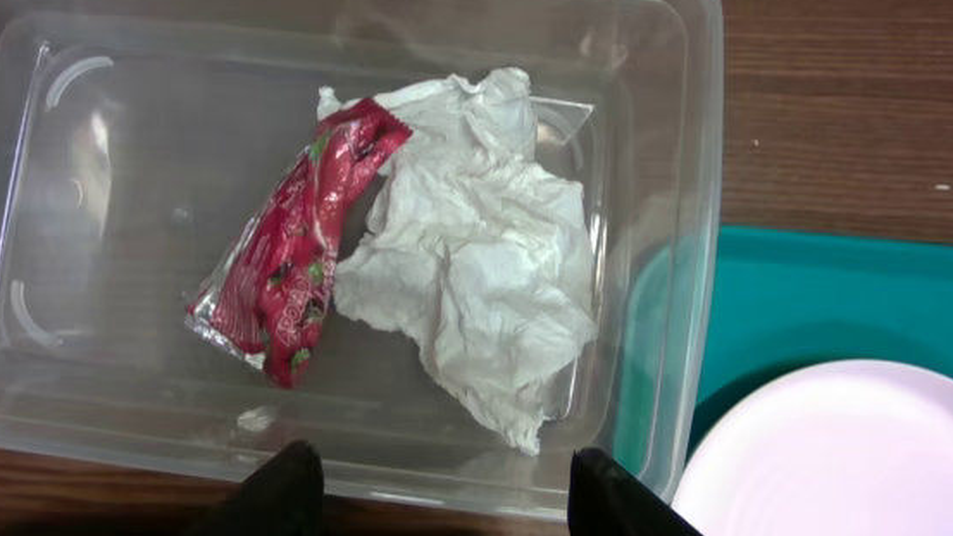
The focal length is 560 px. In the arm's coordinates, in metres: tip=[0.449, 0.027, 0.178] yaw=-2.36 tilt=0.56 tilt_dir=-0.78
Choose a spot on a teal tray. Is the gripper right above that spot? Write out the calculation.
Teal tray: at (822, 297)
Going straight down, the gripper lands at: (446, 386)
Error right in the picture ≈ 0.187 m
Error up in the picture ≈ 0.042 m
Picture right, in the arm's axes = (cos(yaw), sin(yaw)) = (cos(-2.36), sin(-2.36)) = (-0.710, -0.704)
Picture up, in the arm's axes = (-sin(yaw), cos(yaw)) = (0.704, -0.710)
Move = error right × picture right + error up × picture up = 0.187 × (-0.710, -0.704) + 0.042 × (0.704, -0.710) = (-0.103, -0.161) m
Goal = tip + move = (0.449, 0.027) + (-0.103, -0.161) = (0.346, -0.134) m
Length of the move = √((-0.103)² + (-0.161)²) = 0.191 m
Lined up (within 0.02 m)? 0.191 ≥ 0.02, so no
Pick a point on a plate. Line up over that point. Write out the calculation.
Plate: at (838, 488)
Going straight down, the gripper lands at: (446, 386)
Error right in the picture ≈ 0.188 m
Error up in the picture ≈ -0.050 m
Picture right, in the arm's axes = (cos(yaw), sin(yaw)) = (cos(-2.36), sin(-2.36)) = (-0.710, -0.704)
Picture up, in the arm's axes = (-sin(yaw), cos(yaw)) = (0.704, -0.710)
Move = error right × picture right + error up × picture up = 0.188 × (-0.710, -0.704) + (-0.050) × (0.704, -0.710) = (-0.169, -0.097) m
Goal = tip + move = (0.449, 0.027) + (-0.169, -0.097) = (0.280, -0.070) m
Length of the move = √((-0.169)² + (-0.097)²) = 0.195 m
Lined up before moving (within 0.02 m)? 0.195 ≥ 0.02, so no
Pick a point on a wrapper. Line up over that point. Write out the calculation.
Wrapper: at (257, 312)
Going straight down, the gripper lands at: (446, 386)
Error right in the picture ≈ -0.085 m
Error up in the picture ≈ 0.029 m
Picture right, in the arm's axes = (cos(yaw), sin(yaw)) = (cos(-2.36), sin(-2.36)) = (-0.710, -0.704)
Picture up, in the arm's axes = (-sin(yaw), cos(yaw)) = (0.704, -0.710)
Move = error right × picture right + error up × picture up = -0.085 × (-0.710, -0.704) + 0.029 × (0.704, -0.710) = (0.081, 0.039) m
Goal = tip + move = (0.449, 0.027) + (0.081, 0.039) = (0.530, 0.066) m
Length of the move = √(0.081² + 0.039²) = 0.090 m
Lined up before moving (within 0.02 m)? 0.090 ≥ 0.02, so no
